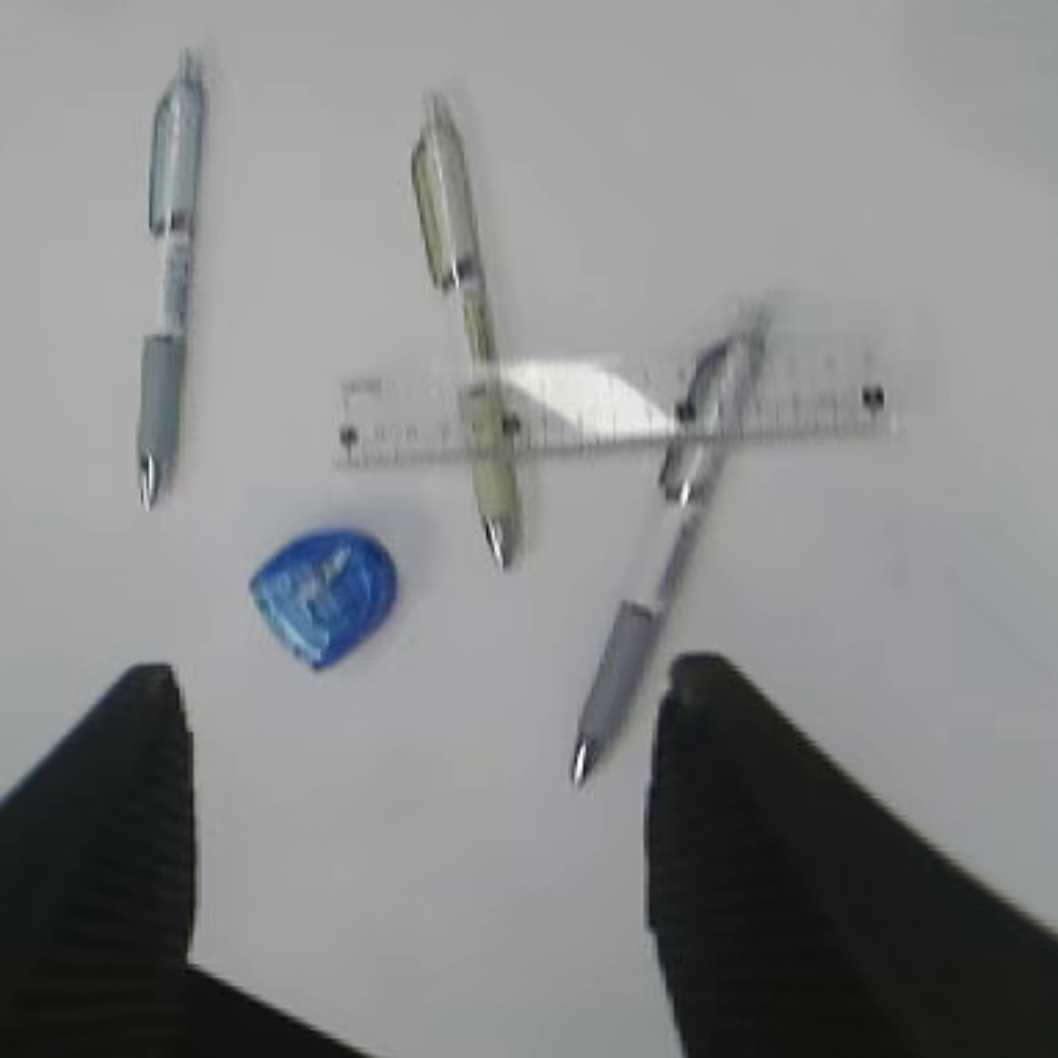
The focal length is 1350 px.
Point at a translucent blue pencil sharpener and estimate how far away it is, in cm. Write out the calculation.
Pixel: (324, 592)
Edge pixels: (279, 638), (375, 543)
Size in the image = √((375 - 279)² + (638 - 543)²) = 135 px
Real size ≈ 4.1 cm
Distance = focal length × real size / size in the image = 1350 × 4.1 / 135 = 41.0 cm
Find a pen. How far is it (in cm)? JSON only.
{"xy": [440, 175], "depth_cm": 40.6}
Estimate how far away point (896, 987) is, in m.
0.07
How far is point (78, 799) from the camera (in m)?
0.09
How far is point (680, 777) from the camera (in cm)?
10.7
